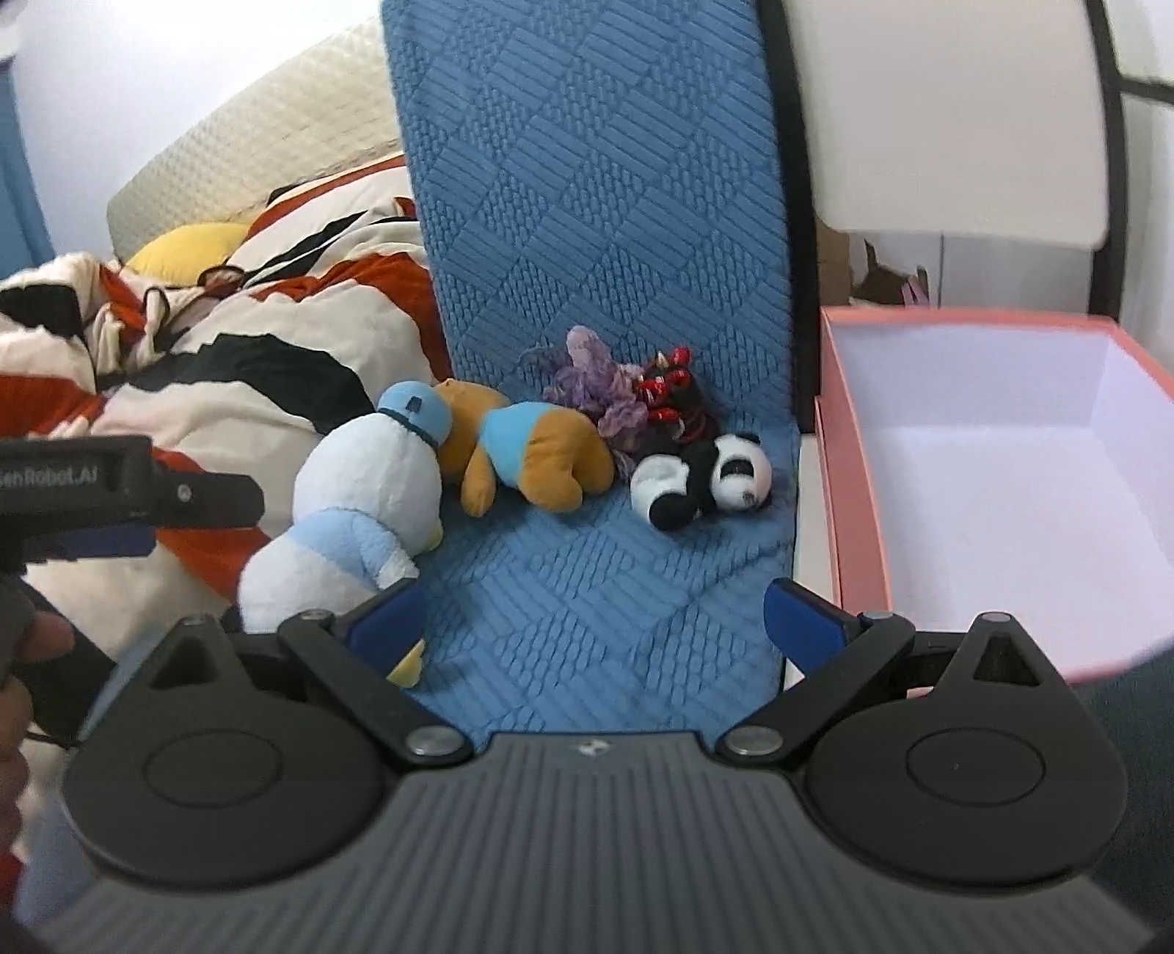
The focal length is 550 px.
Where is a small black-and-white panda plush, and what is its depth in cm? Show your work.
Position in the image: (715, 475)
Edges: (631, 500), (770, 463)
Span in the image = √((770 - 631)² + (500 - 463)²) = 144 px
Real span ≈ 10.3 cm
Distance = focal length × real span / span in the image = 550 × 10.3 / 144 = 39.3 cm
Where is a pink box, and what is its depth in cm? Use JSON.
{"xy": [996, 455], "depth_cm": 38.2}
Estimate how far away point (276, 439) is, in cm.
40.6
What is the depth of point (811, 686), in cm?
7.0
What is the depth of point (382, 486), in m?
0.351
